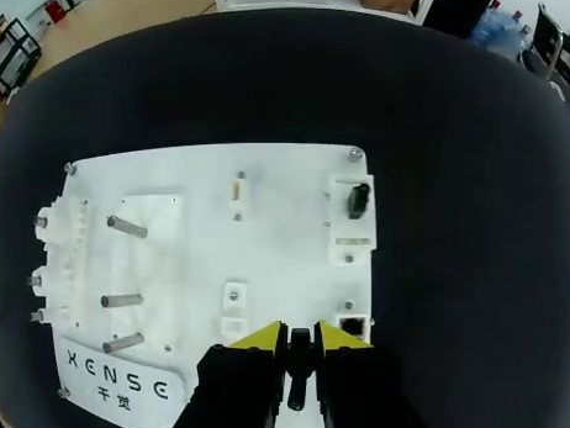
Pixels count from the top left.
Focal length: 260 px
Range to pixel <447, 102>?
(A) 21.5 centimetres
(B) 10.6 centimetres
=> A
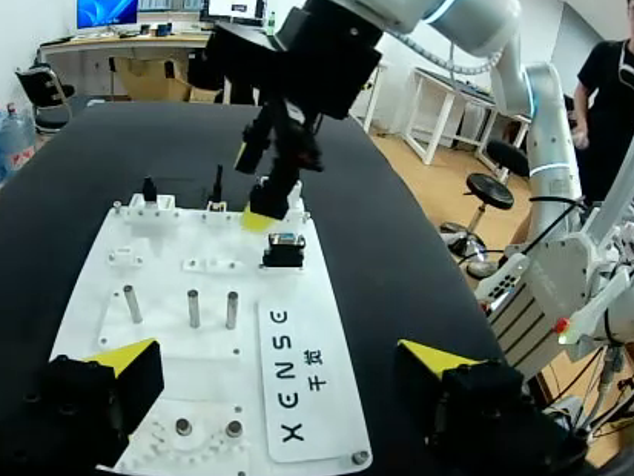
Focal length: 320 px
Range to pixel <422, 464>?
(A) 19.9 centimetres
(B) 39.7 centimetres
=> A
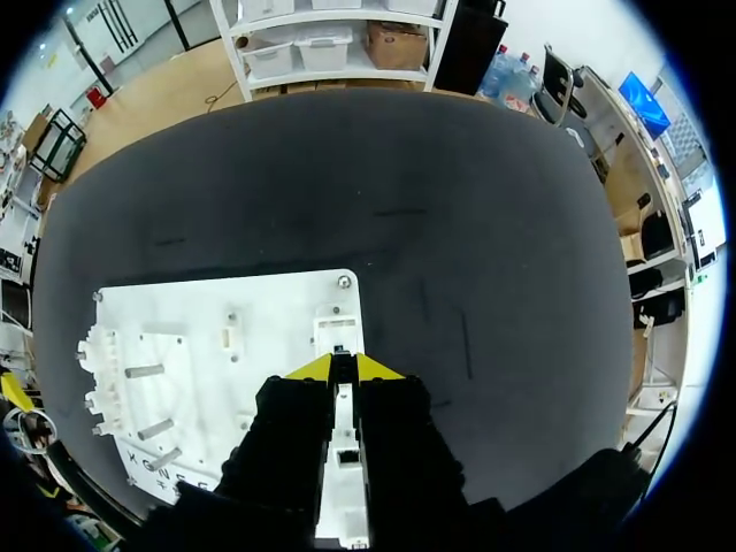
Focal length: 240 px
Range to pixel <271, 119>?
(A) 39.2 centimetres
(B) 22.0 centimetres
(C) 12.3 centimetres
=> B
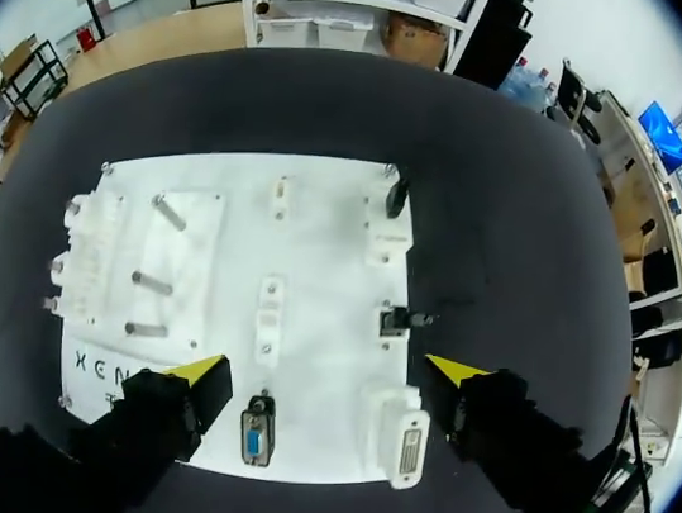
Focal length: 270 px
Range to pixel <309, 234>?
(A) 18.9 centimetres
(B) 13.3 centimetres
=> A
